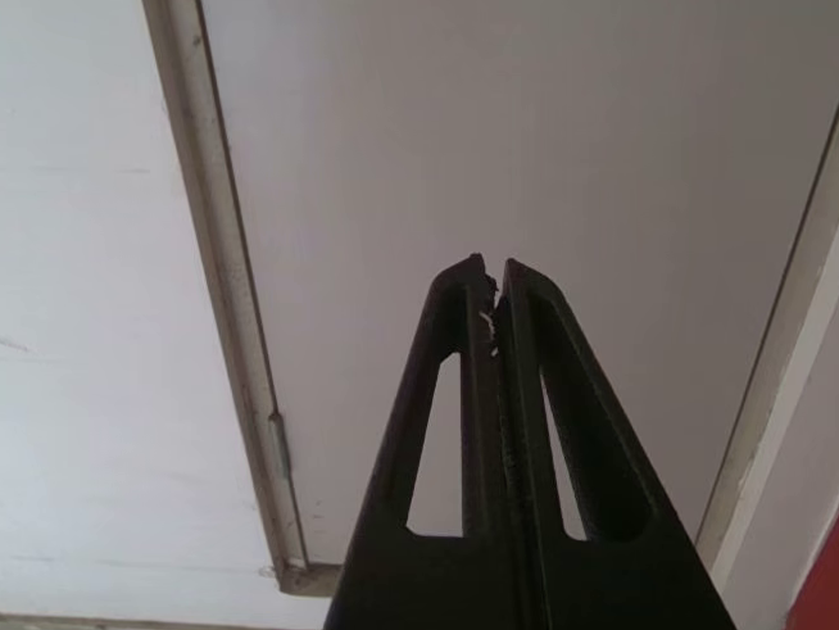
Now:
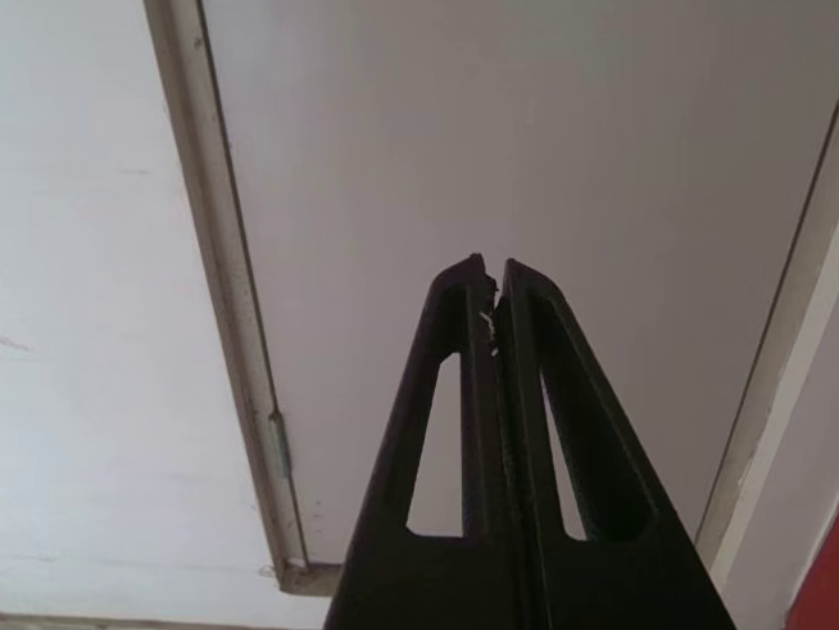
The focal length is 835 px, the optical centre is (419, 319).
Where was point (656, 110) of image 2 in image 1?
[656, 112]
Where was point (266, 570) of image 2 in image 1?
[265, 570]
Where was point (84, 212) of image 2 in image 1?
[83, 213]
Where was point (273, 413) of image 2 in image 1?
[273, 414]
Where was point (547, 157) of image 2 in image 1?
[547, 158]
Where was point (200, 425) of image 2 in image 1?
[200, 426]
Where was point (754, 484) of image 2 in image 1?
[755, 485]
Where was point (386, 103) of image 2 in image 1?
[386, 104]
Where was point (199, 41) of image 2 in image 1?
[198, 42]
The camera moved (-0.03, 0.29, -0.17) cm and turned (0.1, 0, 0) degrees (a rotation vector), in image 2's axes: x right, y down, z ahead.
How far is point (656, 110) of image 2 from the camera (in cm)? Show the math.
Same point in image 1: (656, 112)
Lens distortion: small
Without the rotation = (656, 112) rotated by (-0.1, 0, 0) degrees = (656, 114)
Shift in y = 114 - 110 = 4 px, too small to triangulate
Depth ≈ 65.1 cm
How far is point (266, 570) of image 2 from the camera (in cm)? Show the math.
Same point in image 1: (265, 570)
Lens distortion: small
Without the rotation = (265, 570) rotated by (-0.1, 0, 0) degrees = (265, 572)
Shift in y = 572 - 570 = 2 px, too small to triangulate
Depth ≈ 105.9 cm
